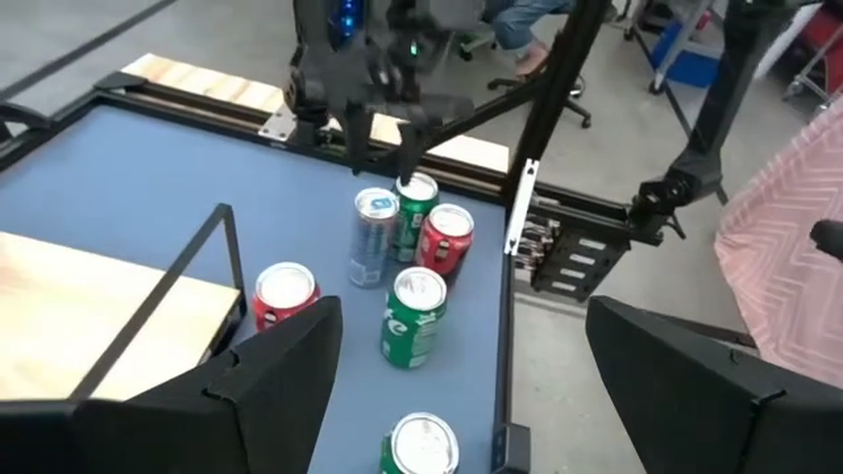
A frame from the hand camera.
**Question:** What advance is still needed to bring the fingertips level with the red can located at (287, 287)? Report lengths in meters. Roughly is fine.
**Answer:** 0.28 meters

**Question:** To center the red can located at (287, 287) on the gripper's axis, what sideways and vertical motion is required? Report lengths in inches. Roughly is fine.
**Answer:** 6 inches left, then 5 inches down

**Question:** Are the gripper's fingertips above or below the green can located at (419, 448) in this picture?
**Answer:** above

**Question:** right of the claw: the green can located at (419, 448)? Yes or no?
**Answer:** no

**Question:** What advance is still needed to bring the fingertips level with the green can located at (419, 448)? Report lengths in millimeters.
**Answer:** 164 millimeters

